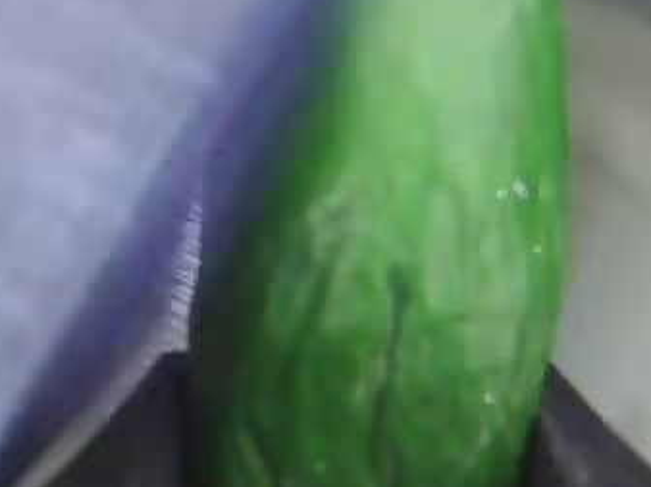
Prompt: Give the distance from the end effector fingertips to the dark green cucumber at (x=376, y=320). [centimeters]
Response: Approximately 4.4 cm

